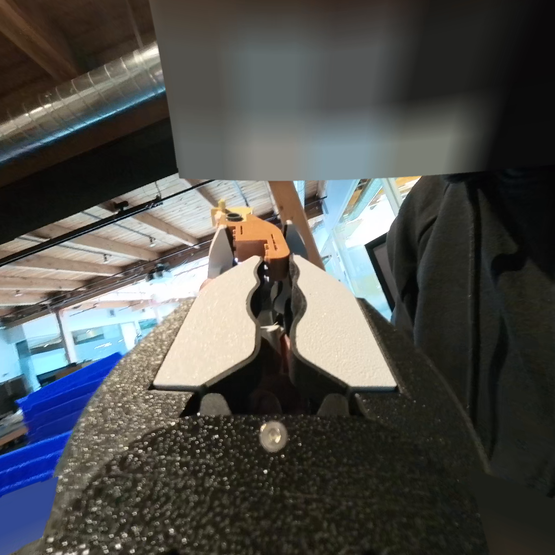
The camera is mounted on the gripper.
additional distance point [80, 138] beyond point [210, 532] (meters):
2.0
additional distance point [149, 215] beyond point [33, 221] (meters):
2.3
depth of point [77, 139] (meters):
2.0
